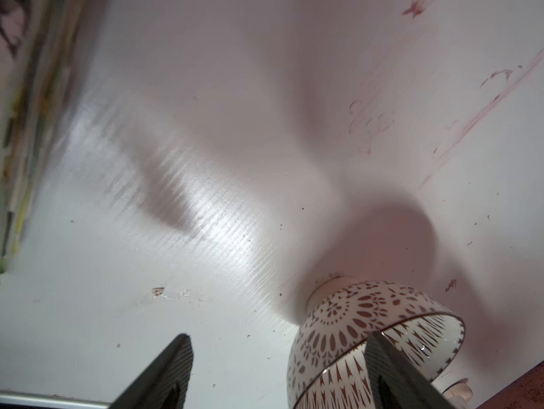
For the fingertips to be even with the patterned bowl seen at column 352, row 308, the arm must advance 2.9 cm.
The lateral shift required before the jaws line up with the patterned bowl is 4.0 cm right.
